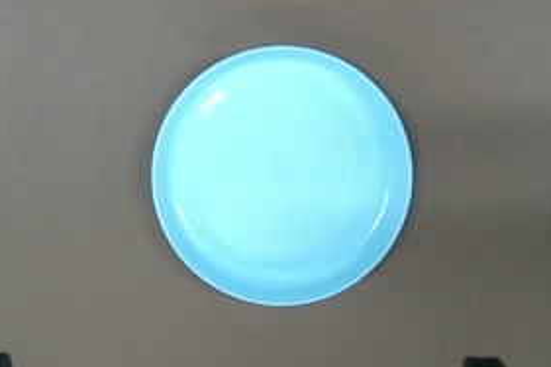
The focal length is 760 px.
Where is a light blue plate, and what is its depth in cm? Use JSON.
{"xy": [281, 161], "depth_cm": 55.6}
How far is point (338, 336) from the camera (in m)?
0.566
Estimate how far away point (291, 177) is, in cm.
55.7
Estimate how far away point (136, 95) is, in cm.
55.7
